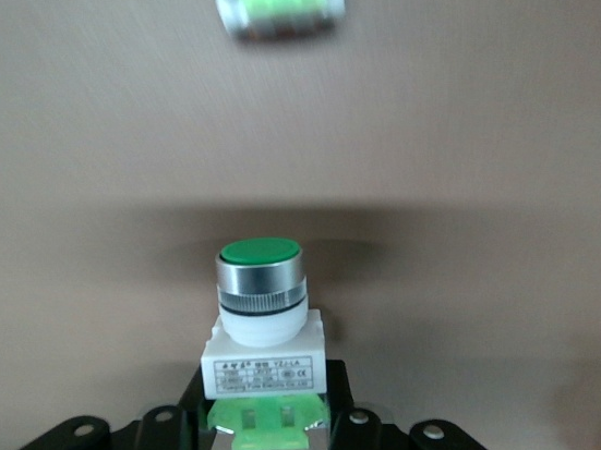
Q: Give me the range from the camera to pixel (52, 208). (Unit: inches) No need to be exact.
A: 6
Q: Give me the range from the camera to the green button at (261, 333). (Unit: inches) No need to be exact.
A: 5
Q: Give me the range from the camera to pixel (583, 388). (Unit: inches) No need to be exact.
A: 7
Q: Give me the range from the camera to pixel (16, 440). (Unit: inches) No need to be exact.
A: 7
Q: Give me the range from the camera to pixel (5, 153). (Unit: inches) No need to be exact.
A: 6
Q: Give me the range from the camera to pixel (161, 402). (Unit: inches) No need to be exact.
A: 7
